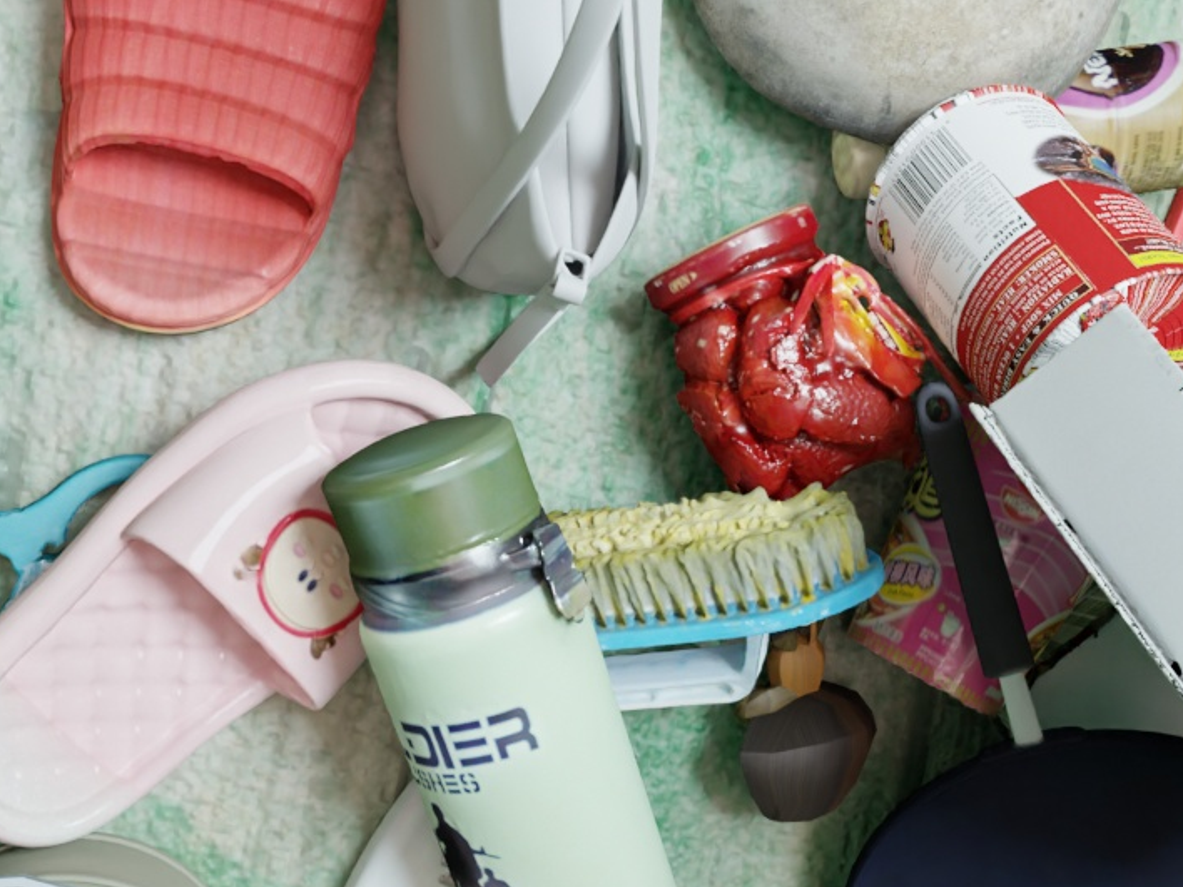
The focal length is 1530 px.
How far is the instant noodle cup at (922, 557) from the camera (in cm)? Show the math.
Edge pixels: (999, 451), (860, 645)
Physical span across the view ~ 9.7 cm
Span in the image = sqrt((999 - 860)**2 + (645 - 451)**2) = 239 px
Depth = focal length * physical span / span in the image = 1530 * 9.7 / 239 = 62.1 cm
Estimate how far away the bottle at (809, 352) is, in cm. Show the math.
Edge pixels: (770, 216), (908, 461)
Physical span across the view ~ 10.7 cm
Span in the image = sqrt((908 - 770)**2 + (461 - 216)**2) = 281 px
Depth = focal length * physical span / span in the image = 1530 * 10.7 / 281 = 58.3 cm
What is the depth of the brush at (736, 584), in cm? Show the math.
Edge pixels: (581, 610), (883, 572)
Physical span across the view ~ 11.3 cm
Span in the image = sqrt((883 - 581)**2 + (610 - 572)**2) = 304 px
Depth = focal length * physical span / span in the image = 1530 * 11.3 / 304 = 56.9 cm
